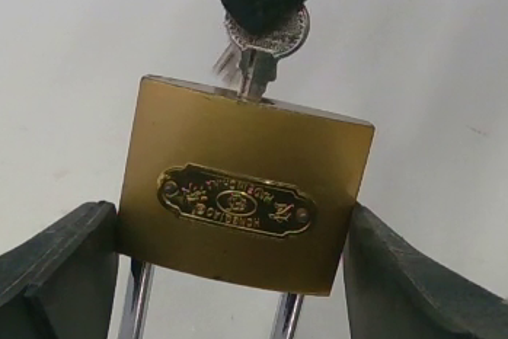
- the brass padlock near x=239, y=188 distance to camera (centimetres): 13
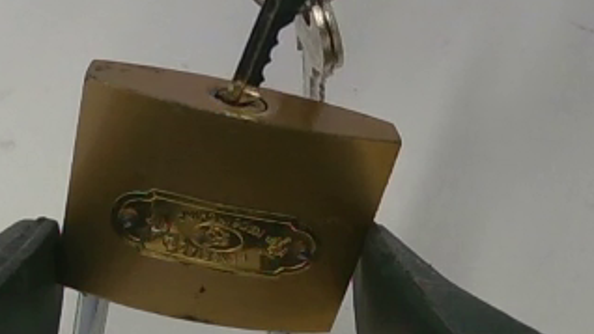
- the brass padlock near x=215, y=211 distance to camera (centimetres): 13
